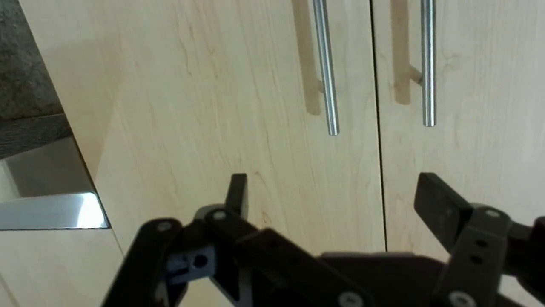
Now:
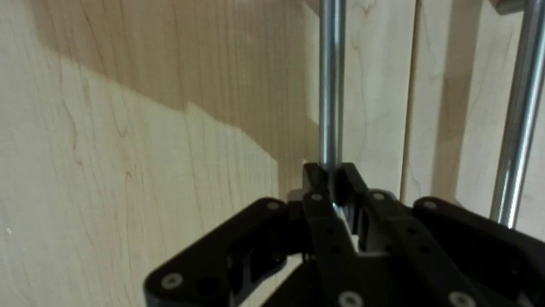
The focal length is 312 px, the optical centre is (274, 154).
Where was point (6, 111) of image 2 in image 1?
[150, 49]
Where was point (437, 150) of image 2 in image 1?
[393, 34]
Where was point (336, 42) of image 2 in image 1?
out of view
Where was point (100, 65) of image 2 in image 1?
[197, 13]
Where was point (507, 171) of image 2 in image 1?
[425, 34]
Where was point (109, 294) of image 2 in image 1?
[211, 155]
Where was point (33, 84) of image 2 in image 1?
[163, 30]
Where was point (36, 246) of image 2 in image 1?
[169, 129]
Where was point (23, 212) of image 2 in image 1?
[161, 108]
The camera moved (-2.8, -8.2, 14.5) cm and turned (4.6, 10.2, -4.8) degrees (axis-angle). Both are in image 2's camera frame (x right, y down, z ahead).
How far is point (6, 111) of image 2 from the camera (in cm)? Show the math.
Same point in image 1: (150, 49)
Lens distortion: small
Corrected for the turn = (150, 49) rotated by (-4.6, -10.2, 4.8) degrees = (94, 55)
Parallax in x = 94 - 6 = 88 px
Pixels from centre = 94 - 274 = -180 px
Depth = (focal length · move right - pixels from centre · move ahead) / parallax = (312 · (-2.8) - (-180) · 14.5) / 88 = (-873.6 - (-2610)) / 88 = 1736.4 / 88 = 19.7 cm
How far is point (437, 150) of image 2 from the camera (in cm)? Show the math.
Same point in image 1: (393, 34)
Lens distortion: small
Corrected for the turn = (393, 34) rotated by (-4.6, -10.2, 4.8) degrees = (338, 74)
Parallax in x = 338 - 437 = -99 px
Pixels from centre = 338 - 274 = 64 px
Depth = (focal length · move right - pixels from centre · move ahead) / parallax = (312 · (-2.8) - 64 · 14.5) / (-99) = (-873.6 - 928) / (-99) = -1801.6 / (-99) = 18.2 cm
